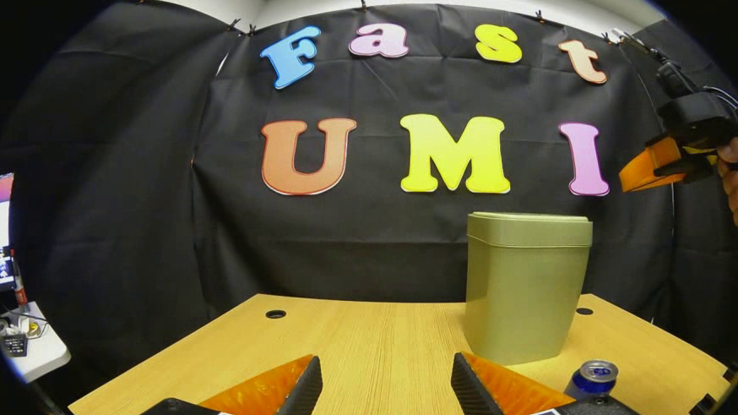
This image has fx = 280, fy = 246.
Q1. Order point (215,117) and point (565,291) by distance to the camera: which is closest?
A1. Point (565,291).

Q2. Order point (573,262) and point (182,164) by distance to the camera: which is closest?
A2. Point (573,262).

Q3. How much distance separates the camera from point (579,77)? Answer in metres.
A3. Approximately 0.713 m.

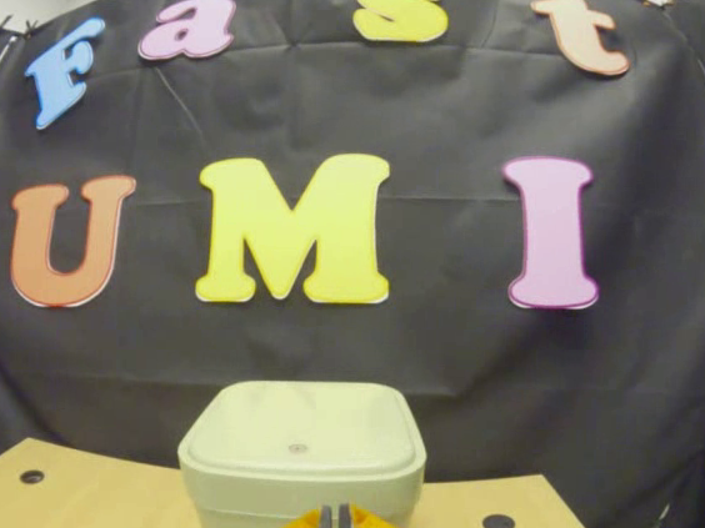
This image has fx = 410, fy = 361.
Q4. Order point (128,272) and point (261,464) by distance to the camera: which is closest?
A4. Point (261,464).

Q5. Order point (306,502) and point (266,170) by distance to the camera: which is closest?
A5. Point (306,502).

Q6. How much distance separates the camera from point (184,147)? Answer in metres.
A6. Approximately 0.711 m.

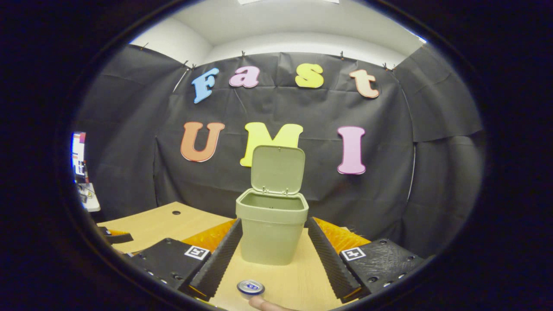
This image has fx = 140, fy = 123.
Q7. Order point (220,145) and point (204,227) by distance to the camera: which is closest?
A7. Point (204,227).

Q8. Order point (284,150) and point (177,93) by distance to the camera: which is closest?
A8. Point (284,150).

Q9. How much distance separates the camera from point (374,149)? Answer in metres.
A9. Approximately 0.652 m.

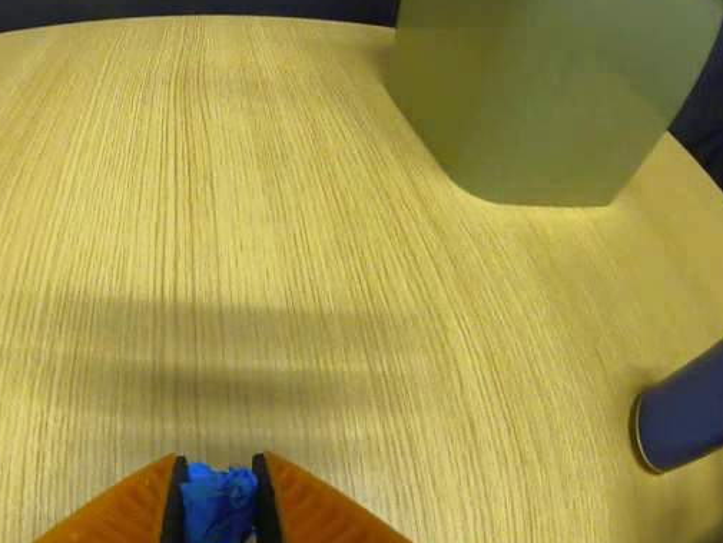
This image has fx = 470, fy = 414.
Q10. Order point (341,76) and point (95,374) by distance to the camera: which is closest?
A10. Point (95,374).

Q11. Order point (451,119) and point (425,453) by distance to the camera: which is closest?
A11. Point (425,453).

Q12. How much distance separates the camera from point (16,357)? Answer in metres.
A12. Approximately 0.184 m.

